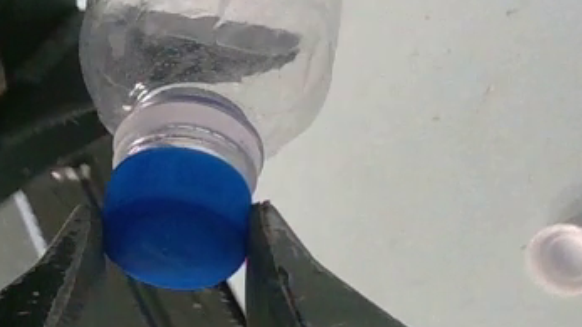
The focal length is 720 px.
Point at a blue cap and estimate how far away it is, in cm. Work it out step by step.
Position in the image: (180, 195)
Edge pixels: (169, 287), (182, 148)
Apparent size = √((182 − 169)² + (287 − 148)²) = 140 px
Real size ≈ 2.7 cm
Distance from the camera = focal length × real size / apparent size = 720 × 2.7 / 140 = 13.9 cm
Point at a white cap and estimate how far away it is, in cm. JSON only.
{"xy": [566, 257], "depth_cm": 32.2}
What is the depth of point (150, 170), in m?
0.13
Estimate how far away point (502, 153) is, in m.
0.34
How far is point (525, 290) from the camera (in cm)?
33.3
